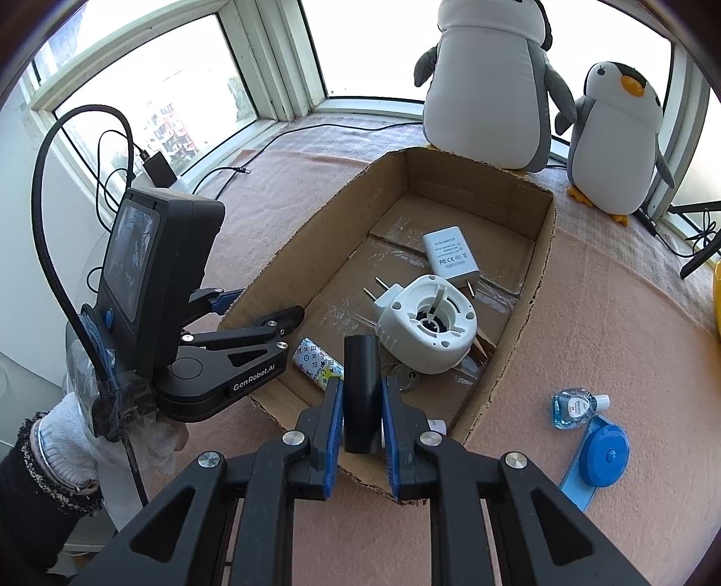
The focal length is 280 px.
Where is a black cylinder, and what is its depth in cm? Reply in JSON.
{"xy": [360, 360], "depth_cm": 11.7}
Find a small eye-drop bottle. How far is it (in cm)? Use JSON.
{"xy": [575, 408], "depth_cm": 14.9}
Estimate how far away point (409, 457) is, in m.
0.072
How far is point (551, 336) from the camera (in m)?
0.194
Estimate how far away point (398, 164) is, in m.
0.259
